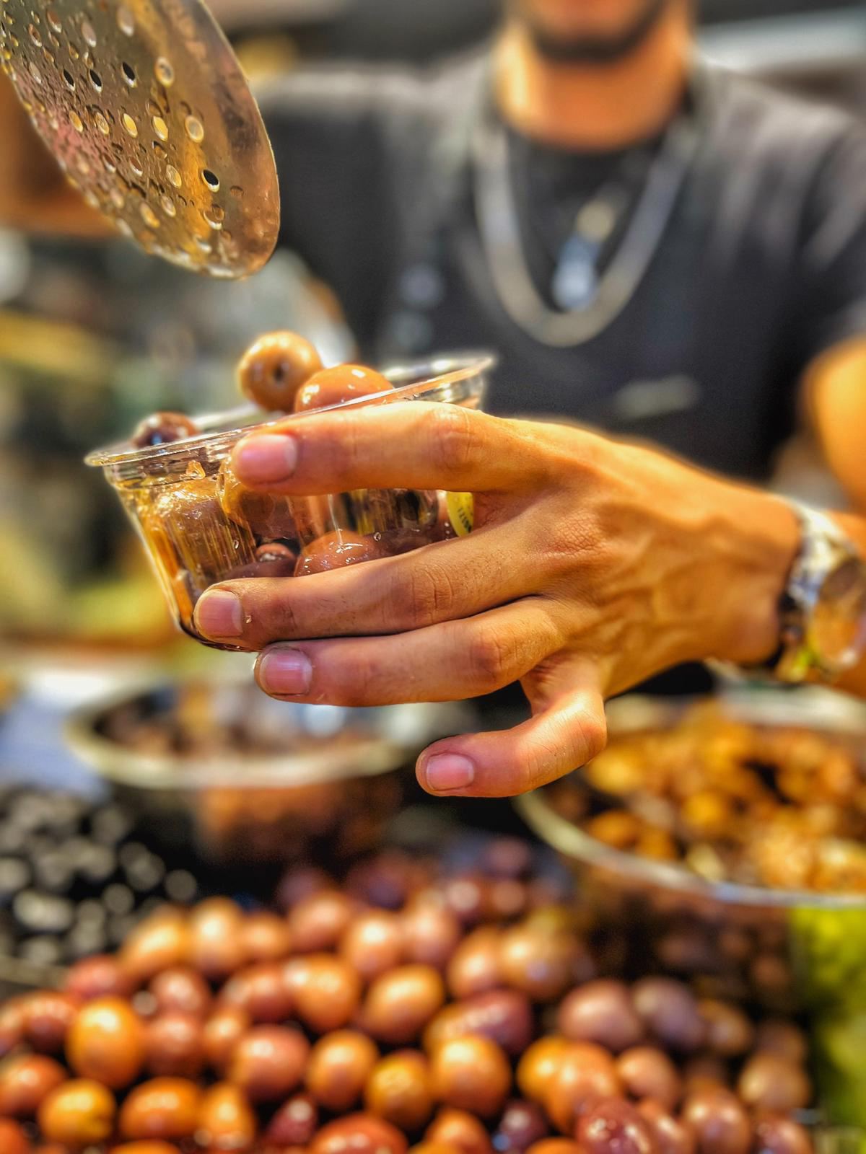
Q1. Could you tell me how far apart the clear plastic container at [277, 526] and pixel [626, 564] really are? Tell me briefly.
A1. 121 millimeters

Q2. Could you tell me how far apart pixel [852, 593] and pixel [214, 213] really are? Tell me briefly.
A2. 311 millimeters

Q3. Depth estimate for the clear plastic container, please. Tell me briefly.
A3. It's roughly 430 millimeters from the lens.

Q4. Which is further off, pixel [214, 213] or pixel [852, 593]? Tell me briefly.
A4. Pixel [852, 593].

